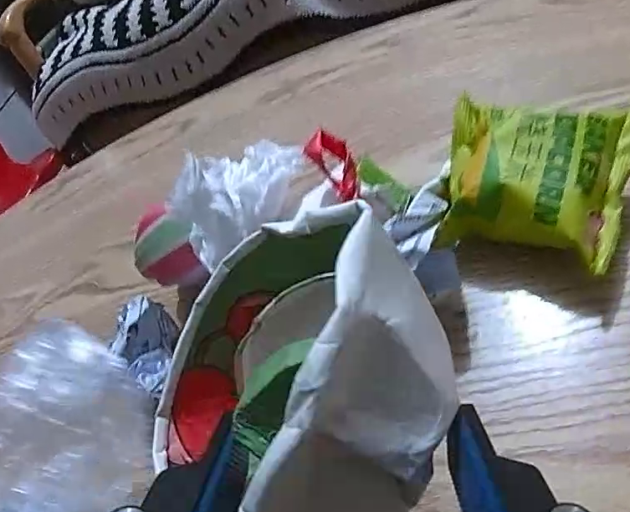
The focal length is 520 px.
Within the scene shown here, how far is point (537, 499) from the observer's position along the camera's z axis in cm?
7.6

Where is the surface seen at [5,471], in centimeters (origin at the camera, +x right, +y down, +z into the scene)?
(-11.0, 7.2, 14.4)

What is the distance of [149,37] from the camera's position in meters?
0.846

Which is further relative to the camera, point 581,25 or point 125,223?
point 125,223

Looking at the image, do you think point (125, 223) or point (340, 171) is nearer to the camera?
point (340, 171)

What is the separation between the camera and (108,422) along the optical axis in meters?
0.155

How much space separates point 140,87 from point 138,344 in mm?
810

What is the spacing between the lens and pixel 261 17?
2.618 feet

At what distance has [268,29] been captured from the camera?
81.3cm

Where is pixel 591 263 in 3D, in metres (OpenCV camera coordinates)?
(0.102, 0.001, 0.170)

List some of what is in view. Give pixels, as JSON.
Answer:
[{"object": "crushed paper bowl", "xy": [314, 360]}]

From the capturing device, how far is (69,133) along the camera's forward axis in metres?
1.012

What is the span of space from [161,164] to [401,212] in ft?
0.905

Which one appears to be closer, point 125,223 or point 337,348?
point 337,348

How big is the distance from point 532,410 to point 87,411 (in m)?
0.156

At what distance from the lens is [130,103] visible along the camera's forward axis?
945 millimetres

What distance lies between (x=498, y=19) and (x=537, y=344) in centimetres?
26.7

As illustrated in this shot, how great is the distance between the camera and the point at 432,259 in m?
0.197
